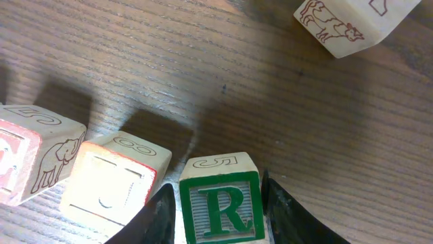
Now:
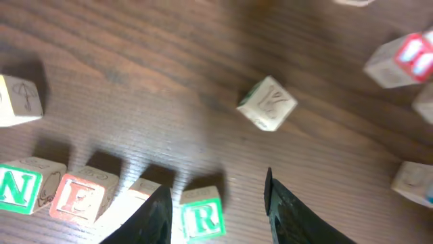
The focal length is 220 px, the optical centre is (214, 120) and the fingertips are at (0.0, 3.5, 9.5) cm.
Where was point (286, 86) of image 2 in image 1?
out of view
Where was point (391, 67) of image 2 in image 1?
out of view
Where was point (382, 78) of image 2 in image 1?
out of view
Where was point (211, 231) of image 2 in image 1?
[238, 234]
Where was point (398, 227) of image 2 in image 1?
out of view
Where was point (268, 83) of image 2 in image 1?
out of view
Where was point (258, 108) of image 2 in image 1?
out of view
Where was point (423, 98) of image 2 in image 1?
out of view
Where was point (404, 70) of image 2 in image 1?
out of view
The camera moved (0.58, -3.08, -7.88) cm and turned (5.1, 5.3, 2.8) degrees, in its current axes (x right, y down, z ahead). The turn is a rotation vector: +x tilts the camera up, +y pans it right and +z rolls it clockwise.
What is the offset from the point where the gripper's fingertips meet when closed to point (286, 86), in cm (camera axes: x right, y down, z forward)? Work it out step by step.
Same point in image 1: out of view, so can't triangulate
Depth ≈ 19.5 cm
Right of the camera = (x − centre x) × depth / focal length = (286 − 214) × 19.5 / 220 = 6.4 cm
Down from the camera = (y − centre y) × depth / focal length = (86 − 120) × 19.5 / 220 = -3.0 cm
From the fingertips = (right, down, depth) − fingertips = (6.4, -3.0, 19.5) − (0.0, 3.5, 9.5) = (6.4, -6.5, 10.0) cm
Is that point where the fingertips would close? no
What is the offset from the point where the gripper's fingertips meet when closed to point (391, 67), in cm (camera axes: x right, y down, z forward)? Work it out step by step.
Same point in image 1: out of view, so can't triangulate
Depth ≈ 17.9 cm
Right of the camera ≈ 14.6 cm
Down from the camera ≈ -4.4 cm
From the fingertips = (right, down, depth) − fingertips = (14.6, -4.4, 17.9) − (0.0, 3.5, 9.5) = (14.6, -7.9, 8.4) cm
Is that point where the fingertips would close? no
